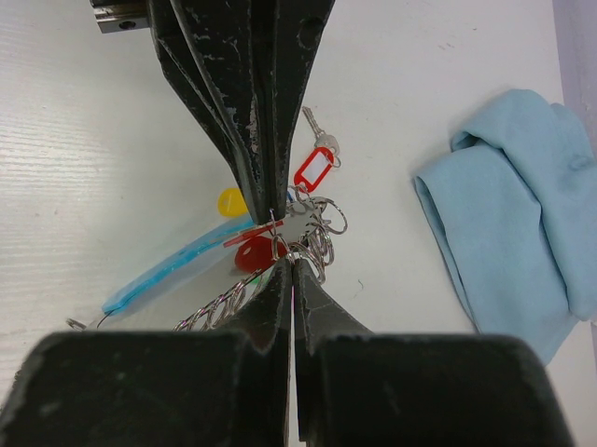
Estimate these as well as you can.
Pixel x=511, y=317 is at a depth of 384 mm.
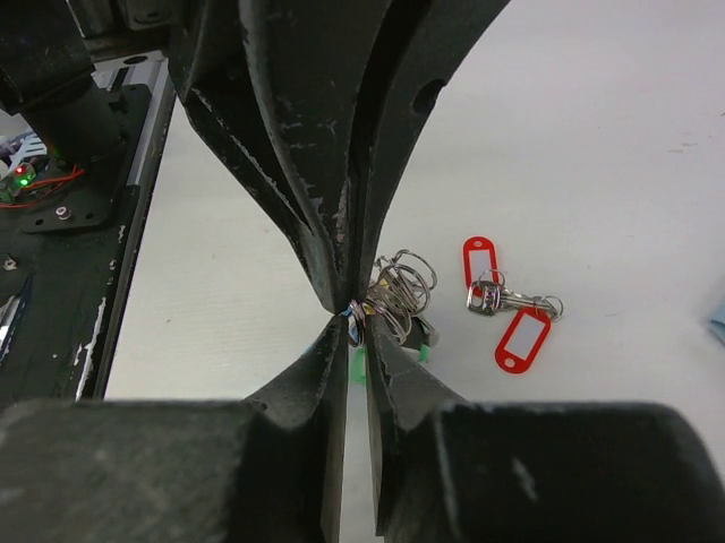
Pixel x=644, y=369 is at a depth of 260 mm.
